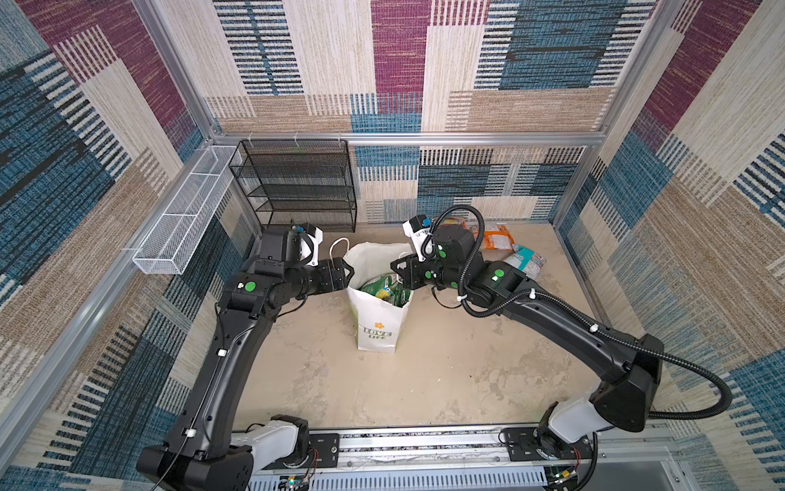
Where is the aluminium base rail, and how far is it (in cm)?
(447, 460), 73.9 cm
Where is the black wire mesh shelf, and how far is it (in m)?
(296, 185), 1.129 m
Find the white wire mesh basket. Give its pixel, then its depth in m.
(169, 248), 0.711 m
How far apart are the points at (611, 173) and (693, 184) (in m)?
0.285
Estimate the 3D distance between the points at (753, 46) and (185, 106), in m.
1.276
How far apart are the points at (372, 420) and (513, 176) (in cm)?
92.9
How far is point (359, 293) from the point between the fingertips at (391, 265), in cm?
10.3
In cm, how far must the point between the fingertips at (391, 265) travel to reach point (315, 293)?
18.8
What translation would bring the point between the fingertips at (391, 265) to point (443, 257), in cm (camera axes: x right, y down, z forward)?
9.6, -2.0, -16.5
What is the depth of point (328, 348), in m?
0.921
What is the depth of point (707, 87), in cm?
66.1
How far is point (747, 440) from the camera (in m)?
0.603
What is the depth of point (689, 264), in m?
0.709
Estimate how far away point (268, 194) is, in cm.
111.4
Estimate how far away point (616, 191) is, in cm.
94.2
